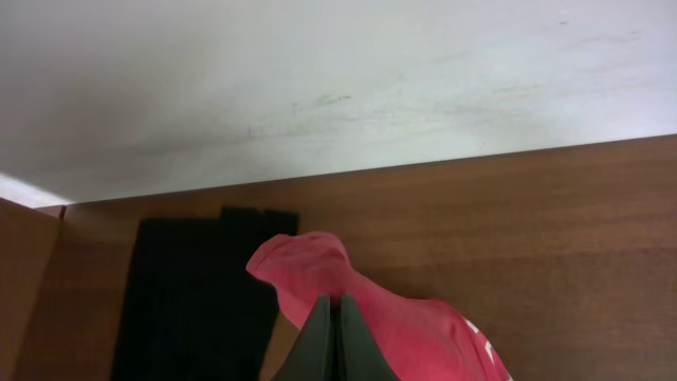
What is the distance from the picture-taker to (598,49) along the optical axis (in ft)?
1.045

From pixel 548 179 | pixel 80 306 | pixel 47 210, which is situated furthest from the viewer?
pixel 47 210

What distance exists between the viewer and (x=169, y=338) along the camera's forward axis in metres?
0.466

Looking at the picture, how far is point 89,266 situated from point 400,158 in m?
0.524

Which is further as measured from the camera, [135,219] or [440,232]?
[135,219]

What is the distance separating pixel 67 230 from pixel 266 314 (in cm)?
40.5

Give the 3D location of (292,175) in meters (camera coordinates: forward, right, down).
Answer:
(0.537, -0.074, -0.025)

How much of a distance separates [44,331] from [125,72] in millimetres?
454

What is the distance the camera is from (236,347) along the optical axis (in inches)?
17.62

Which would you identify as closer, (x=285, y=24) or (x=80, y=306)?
(x=285, y=24)

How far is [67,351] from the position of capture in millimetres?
499

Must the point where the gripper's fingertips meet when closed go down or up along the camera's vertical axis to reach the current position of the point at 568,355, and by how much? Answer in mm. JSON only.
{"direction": "down", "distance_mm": 152}

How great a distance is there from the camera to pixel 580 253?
0.425 m

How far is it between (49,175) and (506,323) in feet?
2.180

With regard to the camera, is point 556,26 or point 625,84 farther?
point 625,84

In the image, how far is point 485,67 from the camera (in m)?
0.336

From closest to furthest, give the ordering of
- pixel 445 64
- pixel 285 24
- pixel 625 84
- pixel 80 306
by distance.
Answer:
pixel 285 24, pixel 445 64, pixel 625 84, pixel 80 306

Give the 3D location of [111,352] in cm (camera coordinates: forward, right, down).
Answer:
(48.5, -32.6, 23.1)

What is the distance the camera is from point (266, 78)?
0.340m

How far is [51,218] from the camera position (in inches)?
22.95

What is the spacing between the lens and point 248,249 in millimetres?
500

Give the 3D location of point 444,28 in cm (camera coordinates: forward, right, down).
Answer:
(29.2, 9.0, -13.9)

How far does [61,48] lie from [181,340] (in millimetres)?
367

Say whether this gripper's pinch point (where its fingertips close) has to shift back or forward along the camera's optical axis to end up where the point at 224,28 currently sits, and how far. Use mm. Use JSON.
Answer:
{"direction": "forward", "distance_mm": 189}

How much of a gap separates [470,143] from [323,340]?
0.449m

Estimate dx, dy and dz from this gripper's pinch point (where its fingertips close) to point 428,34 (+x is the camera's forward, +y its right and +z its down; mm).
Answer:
(202, 78, -170)

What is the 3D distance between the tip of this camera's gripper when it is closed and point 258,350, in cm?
40.5
